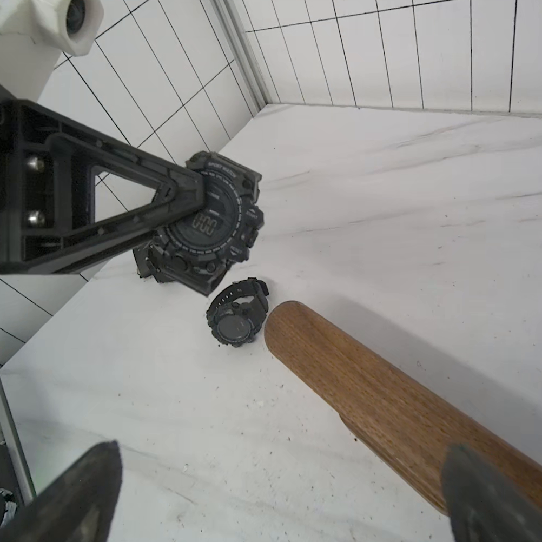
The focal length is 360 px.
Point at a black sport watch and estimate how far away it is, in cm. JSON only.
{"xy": [236, 318], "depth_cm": 40.9}
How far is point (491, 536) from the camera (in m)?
0.078
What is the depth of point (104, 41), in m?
0.619
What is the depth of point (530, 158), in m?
0.430
